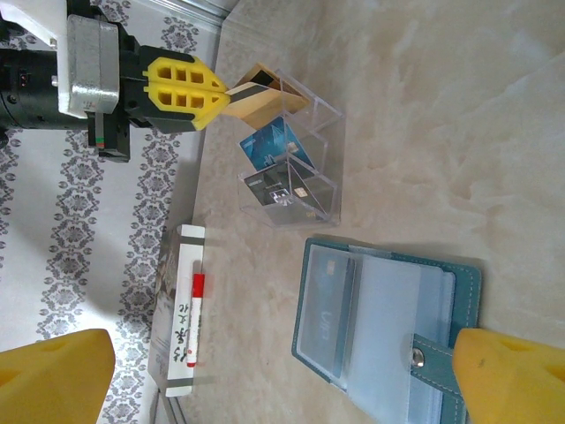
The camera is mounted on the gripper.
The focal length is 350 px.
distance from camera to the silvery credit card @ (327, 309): 26.4 cm
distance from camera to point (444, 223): 19.7 cm
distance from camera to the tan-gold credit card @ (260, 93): 27.6 cm
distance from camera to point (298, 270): 32.4 cm
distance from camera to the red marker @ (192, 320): 55.5 cm
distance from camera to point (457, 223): 19.0 cm
